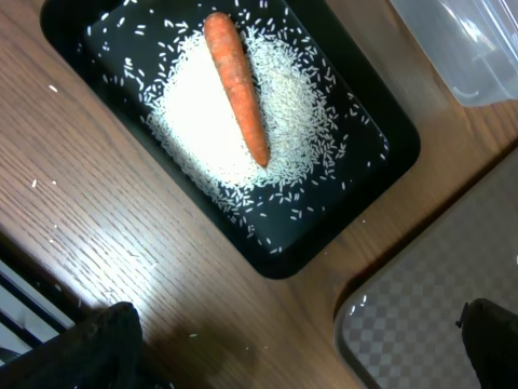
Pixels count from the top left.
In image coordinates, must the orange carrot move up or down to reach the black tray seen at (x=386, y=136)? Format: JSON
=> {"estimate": "down"}
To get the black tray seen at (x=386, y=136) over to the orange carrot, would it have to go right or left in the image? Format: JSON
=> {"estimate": "left"}
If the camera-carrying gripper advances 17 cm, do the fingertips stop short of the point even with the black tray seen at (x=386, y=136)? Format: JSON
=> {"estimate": true}
